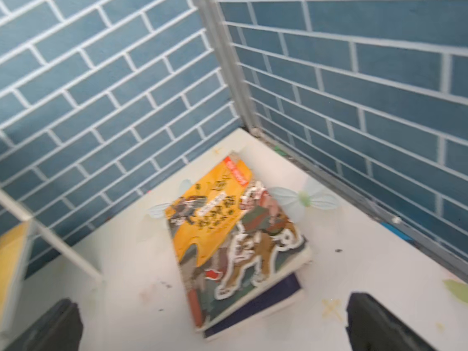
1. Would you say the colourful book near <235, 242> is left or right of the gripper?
Right
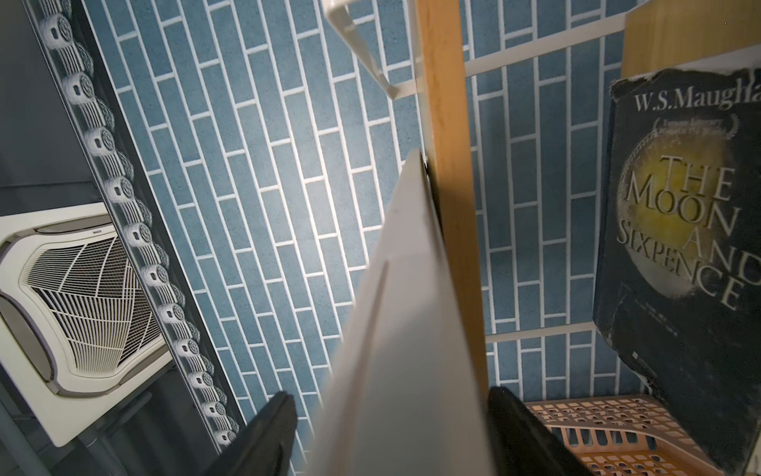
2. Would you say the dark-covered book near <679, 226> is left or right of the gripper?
Right
